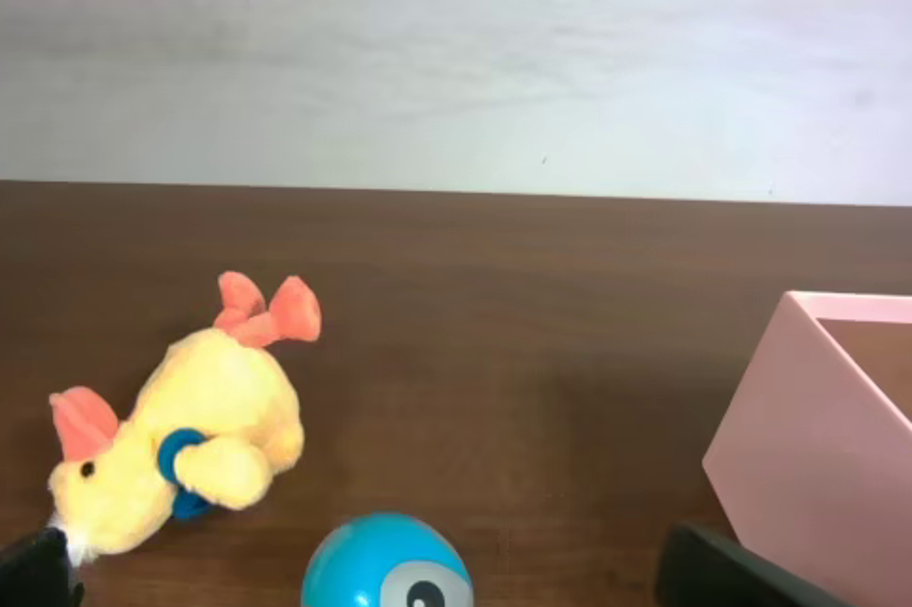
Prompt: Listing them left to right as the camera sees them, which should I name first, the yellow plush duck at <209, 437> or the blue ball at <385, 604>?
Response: the yellow plush duck

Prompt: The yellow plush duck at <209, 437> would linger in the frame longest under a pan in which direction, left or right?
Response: left

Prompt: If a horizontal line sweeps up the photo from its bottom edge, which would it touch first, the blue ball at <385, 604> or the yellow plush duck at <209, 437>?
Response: the blue ball

